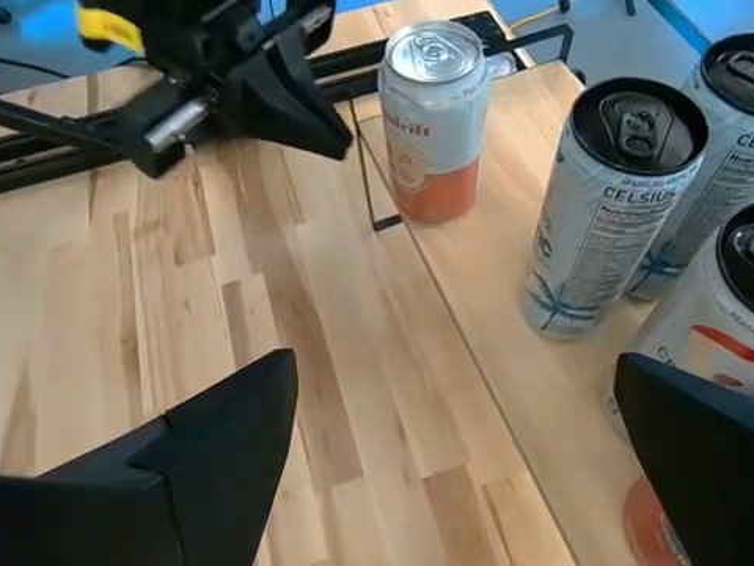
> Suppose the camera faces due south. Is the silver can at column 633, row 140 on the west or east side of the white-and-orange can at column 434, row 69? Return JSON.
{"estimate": "west"}
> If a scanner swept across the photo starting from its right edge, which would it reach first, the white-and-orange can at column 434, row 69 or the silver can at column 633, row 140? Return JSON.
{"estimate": "the silver can"}
